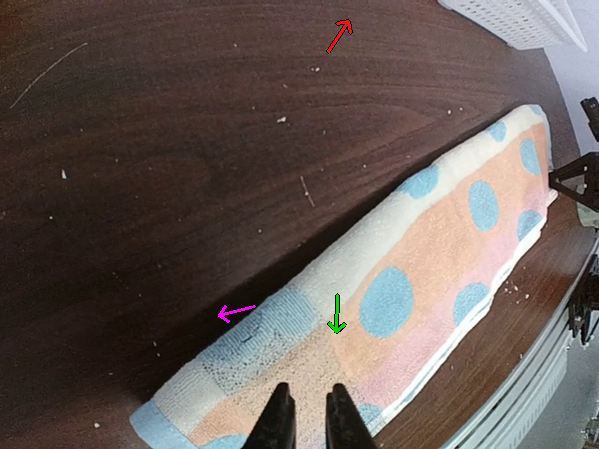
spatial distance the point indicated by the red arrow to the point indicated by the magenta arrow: 222 millimeters.
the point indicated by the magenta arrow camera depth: 151 millimeters.
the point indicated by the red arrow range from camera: 202 millimeters.
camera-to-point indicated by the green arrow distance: 160 millimeters.
